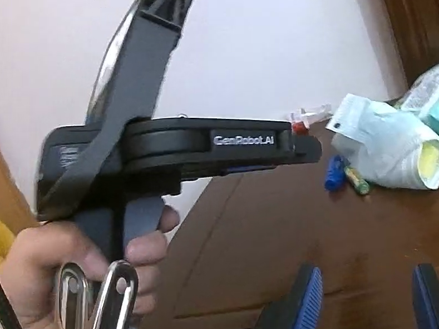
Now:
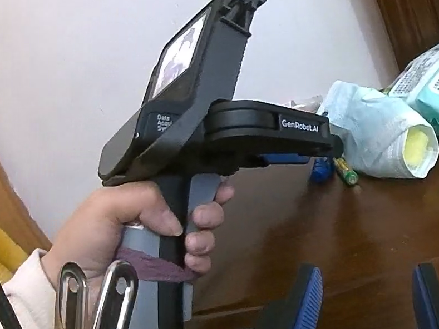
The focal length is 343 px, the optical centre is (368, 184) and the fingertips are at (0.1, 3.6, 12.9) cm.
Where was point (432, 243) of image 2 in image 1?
[438, 249]
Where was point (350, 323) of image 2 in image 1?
[353, 324]
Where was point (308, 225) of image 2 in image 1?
[319, 231]
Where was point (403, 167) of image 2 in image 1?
[417, 178]
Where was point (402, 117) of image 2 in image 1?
[416, 132]
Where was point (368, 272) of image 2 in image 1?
[375, 277]
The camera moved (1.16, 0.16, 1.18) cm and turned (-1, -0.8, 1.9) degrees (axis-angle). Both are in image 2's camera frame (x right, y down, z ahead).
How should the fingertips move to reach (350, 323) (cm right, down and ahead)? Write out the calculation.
In image 1: (353, 324)
Lens distortion: too large to triangulate
Depth by eye ≈ 15.7 cm
Right of the camera ≈ -0.9 cm
Down from the camera ≈ 6.7 cm
From the fingertips = (right, down, depth) − fingertips = (-0.9, 6.7, 15.7) − (0.1, 3.6, 12.9) = (-1.0, 3.1, 2.8) cm
Between the fingers? no
